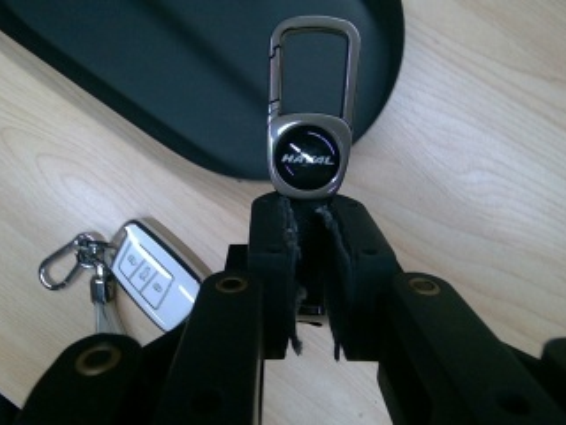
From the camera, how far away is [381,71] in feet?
0.752

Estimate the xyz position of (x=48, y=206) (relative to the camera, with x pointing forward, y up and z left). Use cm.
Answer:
(23.8, 0.4, 14.9)

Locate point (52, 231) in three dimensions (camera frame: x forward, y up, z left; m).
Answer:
(0.238, -0.012, 0.146)

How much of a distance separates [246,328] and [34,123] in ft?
0.801

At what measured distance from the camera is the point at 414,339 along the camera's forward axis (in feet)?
0.207

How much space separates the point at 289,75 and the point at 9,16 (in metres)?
0.180

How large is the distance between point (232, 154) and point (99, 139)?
0.085m

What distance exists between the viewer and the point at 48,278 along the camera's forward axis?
238 millimetres

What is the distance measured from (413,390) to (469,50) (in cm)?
23.0

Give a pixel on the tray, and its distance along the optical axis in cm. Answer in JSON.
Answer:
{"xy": [167, 80], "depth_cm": 23.4}

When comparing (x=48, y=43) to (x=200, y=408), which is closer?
(x=200, y=408)

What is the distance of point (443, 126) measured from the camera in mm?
233

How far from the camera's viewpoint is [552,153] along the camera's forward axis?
23.2cm

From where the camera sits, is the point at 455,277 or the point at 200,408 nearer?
the point at 200,408

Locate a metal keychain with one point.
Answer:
(310, 149)

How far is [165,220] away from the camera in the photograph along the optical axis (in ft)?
0.778

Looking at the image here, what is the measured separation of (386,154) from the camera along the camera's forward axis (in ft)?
0.767

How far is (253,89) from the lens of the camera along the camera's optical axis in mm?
232
